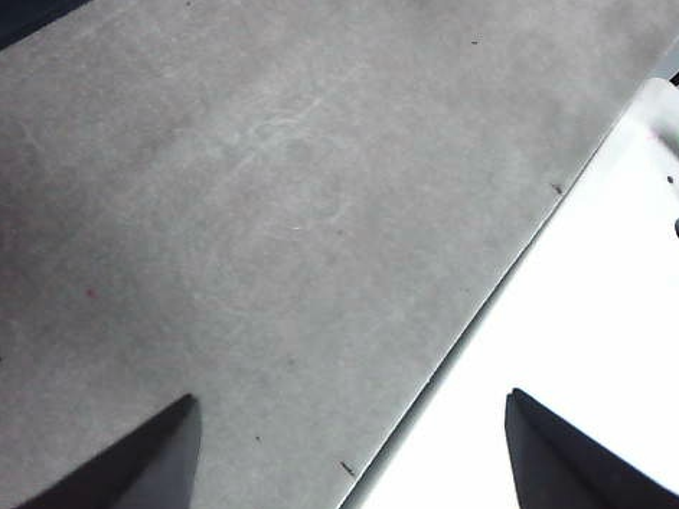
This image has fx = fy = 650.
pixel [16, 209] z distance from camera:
28.5 cm.
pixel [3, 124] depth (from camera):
29.3 cm.
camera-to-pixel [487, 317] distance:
36.2 cm.
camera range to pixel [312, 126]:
35.4 cm.
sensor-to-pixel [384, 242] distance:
35.1 cm.
